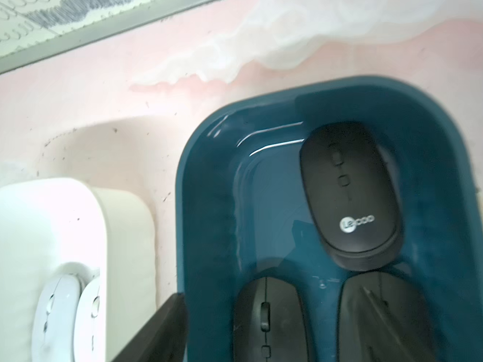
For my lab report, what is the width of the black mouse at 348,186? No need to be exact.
5 cm, roughly.
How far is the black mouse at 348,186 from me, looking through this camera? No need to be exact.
Approximately 16 cm.
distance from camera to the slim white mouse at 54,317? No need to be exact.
Its depth is about 24 cm.
